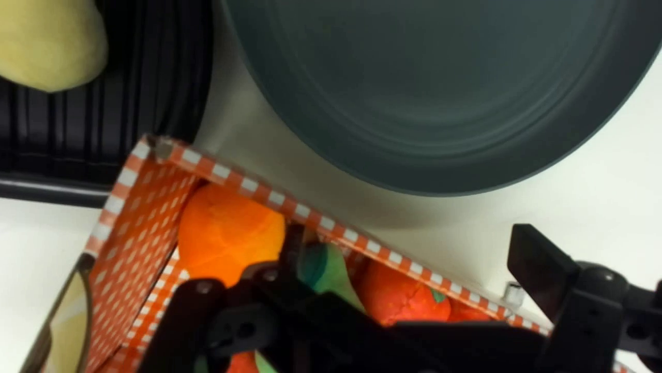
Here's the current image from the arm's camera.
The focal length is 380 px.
Where along the depth axis is the black tray located at (x=155, y=78), counting from the camera?
=> Roughly 20 cm.
Please tell me the depth of the spot at (x=429, y=330) as seen from the camera.
=> Roughly 9 cm.
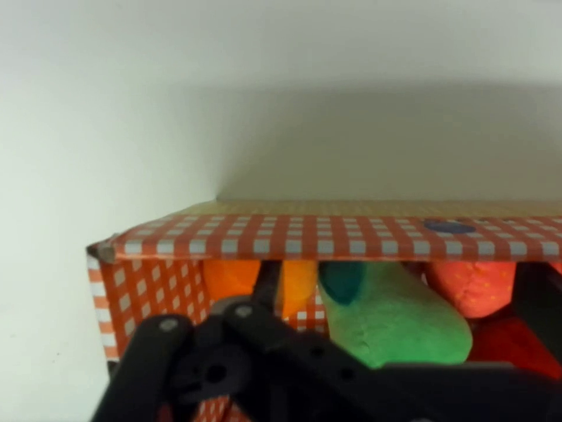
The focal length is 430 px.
Where along the depth axis is the green toy located at (x=400, y=327), counting from the camera?
=> Roughly 18 cm.
Please tell me the depth of the spot at (x=524, y=149) as seen from the camera.
=> Roughly 22 cm.
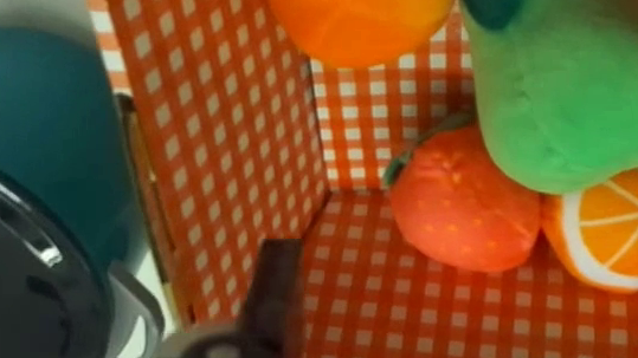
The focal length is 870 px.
Where along the depth axis is the lidded teal pot located at (x=1, y=125), counting from the camera?
=> Roughly 28 cm.
Please tell me the depth of the spot at (x=461, y=112) as seen from the camera.
=> Roughly 29 cm.
